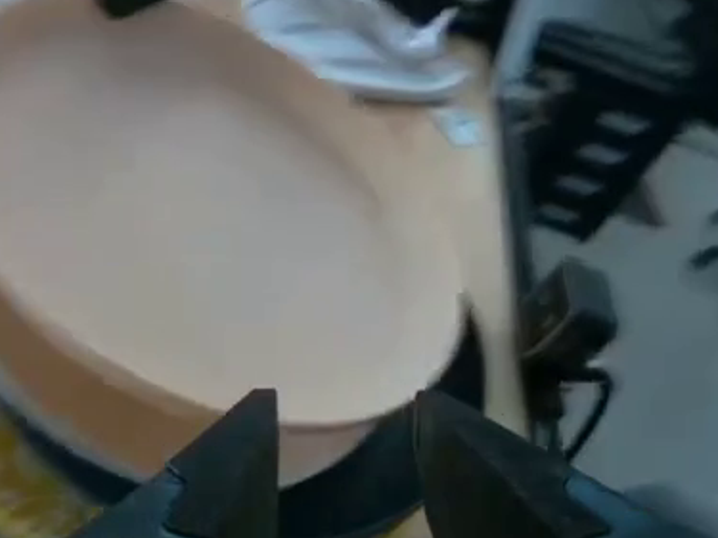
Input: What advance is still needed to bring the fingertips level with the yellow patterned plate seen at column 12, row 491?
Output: ~63 millimetres
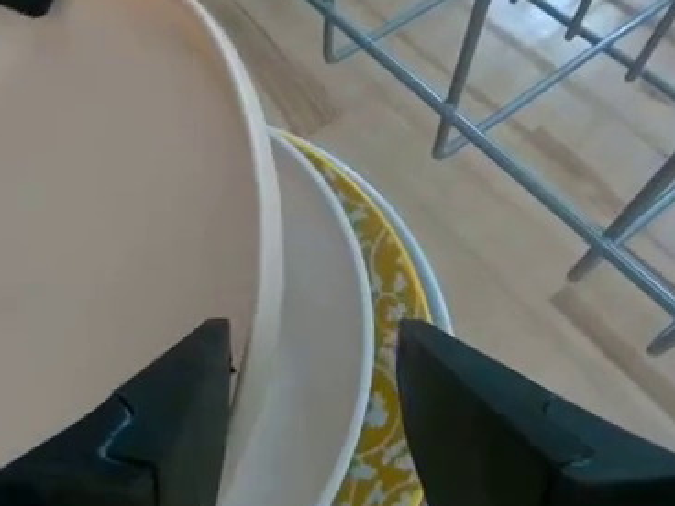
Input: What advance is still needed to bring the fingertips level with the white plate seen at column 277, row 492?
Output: ~31 millimetres
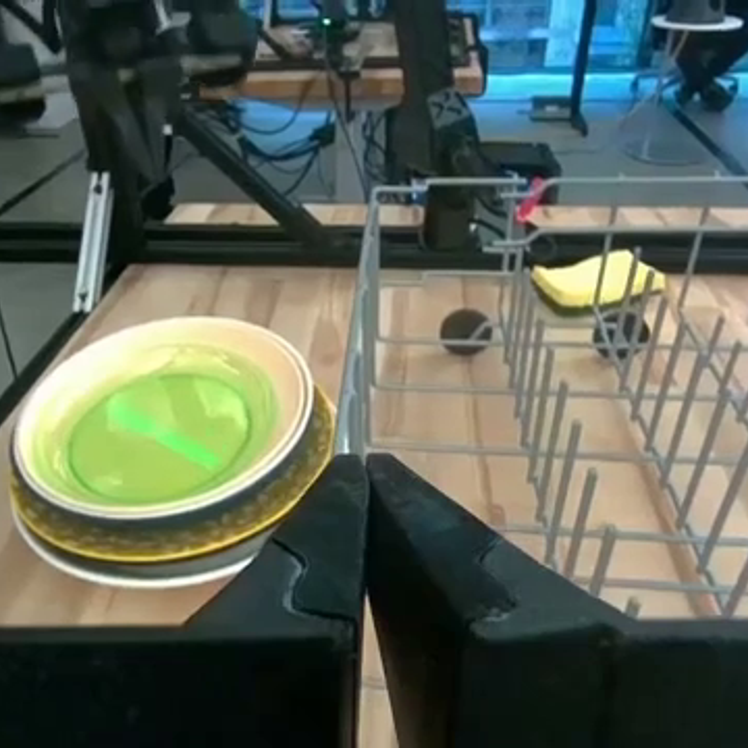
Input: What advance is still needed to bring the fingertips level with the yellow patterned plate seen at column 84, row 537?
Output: ~225 millimetres
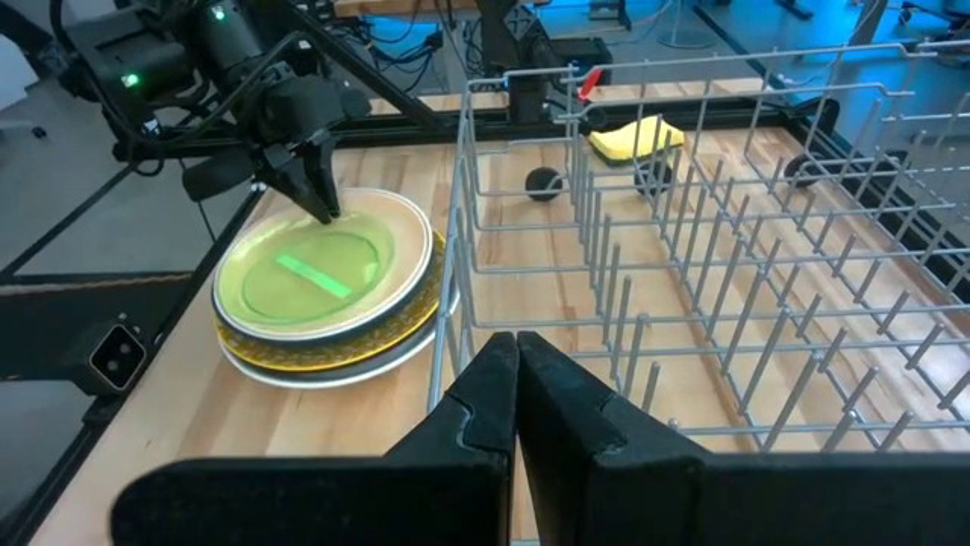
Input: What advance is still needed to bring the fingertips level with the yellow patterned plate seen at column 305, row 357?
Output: ~232 millimetres
